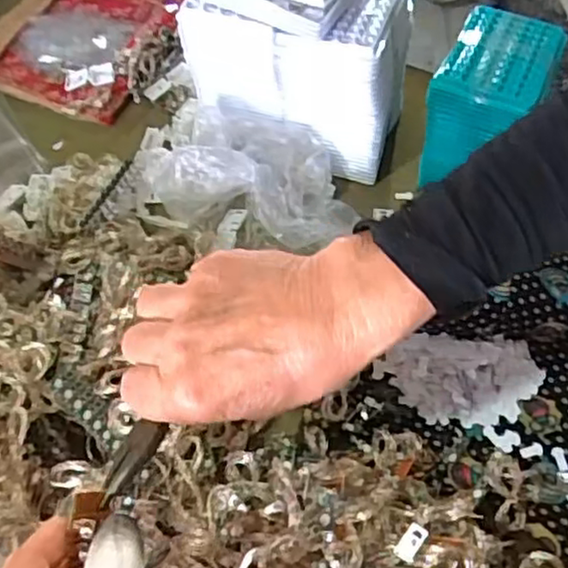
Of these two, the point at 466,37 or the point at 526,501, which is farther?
the point at 466,37

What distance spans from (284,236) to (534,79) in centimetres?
25.7

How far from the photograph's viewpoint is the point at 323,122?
631 millimetres

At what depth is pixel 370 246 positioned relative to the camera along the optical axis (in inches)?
11.95

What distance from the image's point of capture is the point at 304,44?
56.1cm

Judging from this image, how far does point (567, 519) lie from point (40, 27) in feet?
2.47

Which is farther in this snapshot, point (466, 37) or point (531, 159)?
point (466, 37)

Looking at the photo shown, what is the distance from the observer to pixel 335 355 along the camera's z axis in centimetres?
29.9

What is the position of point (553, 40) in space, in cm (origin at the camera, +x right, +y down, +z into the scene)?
(24.6, -22.2, 58.5)

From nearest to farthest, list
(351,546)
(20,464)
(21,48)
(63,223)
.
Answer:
(351,546) → (20,464) → (63,223) → (21,48)

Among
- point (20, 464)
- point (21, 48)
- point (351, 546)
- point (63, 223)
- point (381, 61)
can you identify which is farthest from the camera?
point (21, 48)

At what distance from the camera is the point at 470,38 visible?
596 millimetres

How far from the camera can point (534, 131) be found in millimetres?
292

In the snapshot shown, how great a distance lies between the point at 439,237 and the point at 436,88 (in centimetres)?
31.6

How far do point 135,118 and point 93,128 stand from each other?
0.04 metres

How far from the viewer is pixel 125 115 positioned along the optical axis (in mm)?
734

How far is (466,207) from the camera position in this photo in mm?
296

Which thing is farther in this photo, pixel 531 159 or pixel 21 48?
pixel 21 48

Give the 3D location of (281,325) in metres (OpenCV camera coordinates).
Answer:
(-0.001, 0.018, 0.301)

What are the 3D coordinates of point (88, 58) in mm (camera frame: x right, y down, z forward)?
(-219, -255, 774)

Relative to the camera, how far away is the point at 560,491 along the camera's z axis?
19.10 inches

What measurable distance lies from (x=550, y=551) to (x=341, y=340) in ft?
0.91

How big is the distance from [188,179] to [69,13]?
0.37 meters
